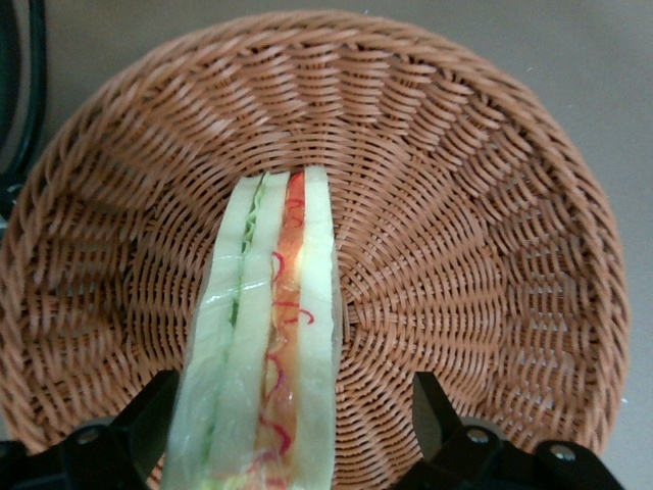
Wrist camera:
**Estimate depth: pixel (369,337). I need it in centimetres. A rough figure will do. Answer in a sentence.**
The estimated depth of pixel (369,337) from the camera is 22 centimetres.

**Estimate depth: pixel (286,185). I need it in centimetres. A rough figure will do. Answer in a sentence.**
The estimated depth of pixel (286,185) from the camera is 19 centimetres.

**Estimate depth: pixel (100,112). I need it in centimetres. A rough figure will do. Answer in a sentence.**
The estimated depth of pixel (100,112) from the camera is 17 centimetres.

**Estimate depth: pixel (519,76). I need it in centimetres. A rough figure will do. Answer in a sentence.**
The estimated depth of pixel (519,76) from the camera is 24 centimetres.

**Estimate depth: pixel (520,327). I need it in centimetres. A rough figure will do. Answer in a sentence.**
The estimated depth of pixel (520,327) from the camera is 22 centimetres.

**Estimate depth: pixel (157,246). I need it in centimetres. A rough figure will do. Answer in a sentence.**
The estimated depth of pixel (157,246) from the camera is 22 centimetres.

